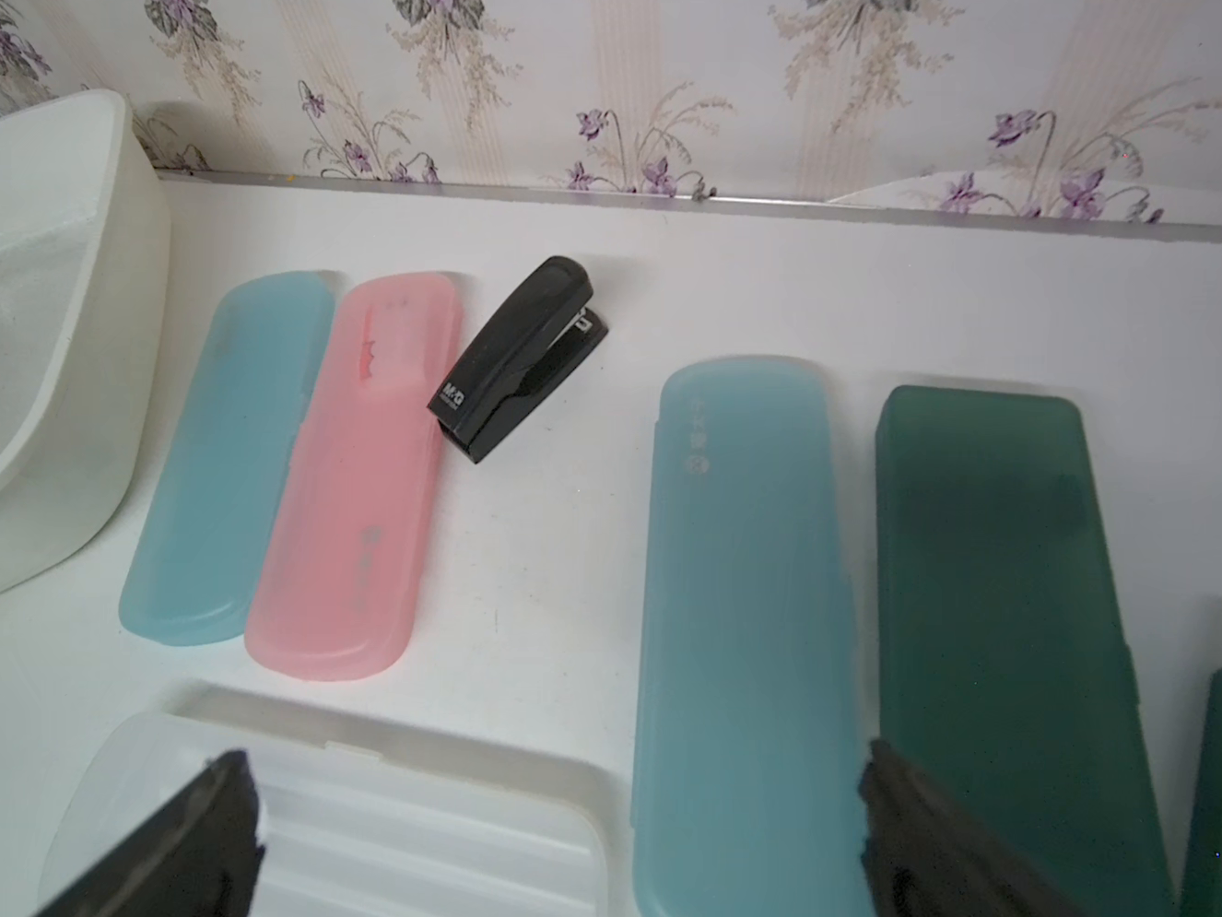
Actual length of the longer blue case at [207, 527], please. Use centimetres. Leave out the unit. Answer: 21.8
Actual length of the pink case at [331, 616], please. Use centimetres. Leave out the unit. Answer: 21.8
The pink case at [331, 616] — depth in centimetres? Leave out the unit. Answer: 27.6
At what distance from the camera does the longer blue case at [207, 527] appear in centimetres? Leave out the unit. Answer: 32.1
